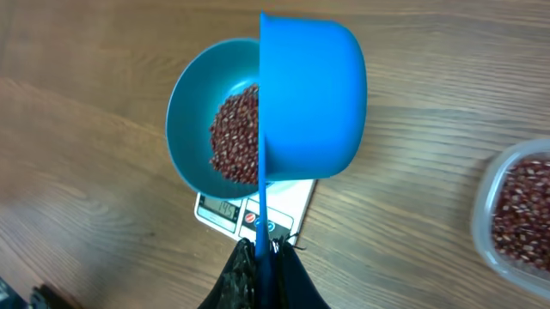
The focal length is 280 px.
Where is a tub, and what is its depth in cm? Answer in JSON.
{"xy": [483, 214], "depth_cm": 21.6}
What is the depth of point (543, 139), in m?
0.21
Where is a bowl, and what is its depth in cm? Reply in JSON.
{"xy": [186, 120], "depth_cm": 33.8}
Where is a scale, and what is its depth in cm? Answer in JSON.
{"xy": [225, 209], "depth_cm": 37.8}
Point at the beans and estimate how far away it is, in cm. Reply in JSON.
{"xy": [234, 136], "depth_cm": 32.3}
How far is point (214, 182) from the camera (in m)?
0.32
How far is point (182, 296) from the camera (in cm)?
41.3
